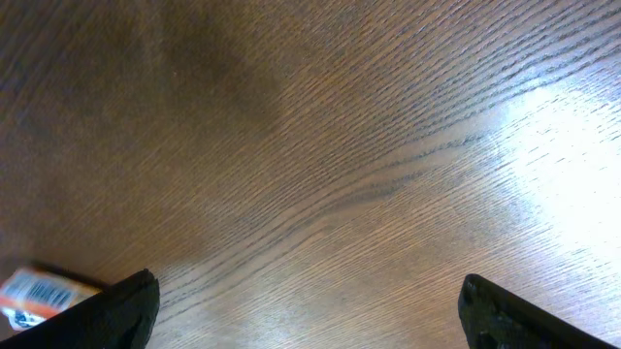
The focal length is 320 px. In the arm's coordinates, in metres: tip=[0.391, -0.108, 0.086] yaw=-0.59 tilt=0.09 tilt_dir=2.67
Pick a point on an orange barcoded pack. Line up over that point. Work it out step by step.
Orange barcoded pack: pixel (34, 294)
Where the gripper would land: (323, 166)
Offset right in the picture ~ -0.206 m
Offset up in the picture ~ -0.104 m
Picture right, in the arm's axes = (cos(yaw), sin(yaw)) = (cos(-0.59), sin(-0.59)) = (0.831, -0.556)
Picture up, in the arm's axes = (-sin(yaw), cos(yaw)) = (0.556, 0.831)
Move = offset right * picture right + offset up * picture up = -0.206 * (0.831, -0.556) + (-0.104) * (0.556, 0.831) = (-0.229, 0.028) m
New position = tip + move = (0.391, -0.108) + (-0.229, 0.028) = (0.162, -0.080) m
Length of the move = sqrt((-0.229)**2 + 0.028**2) = 0.231 m
Lined up already (within 0.02 m)? 0.231 >= 0.02, so no
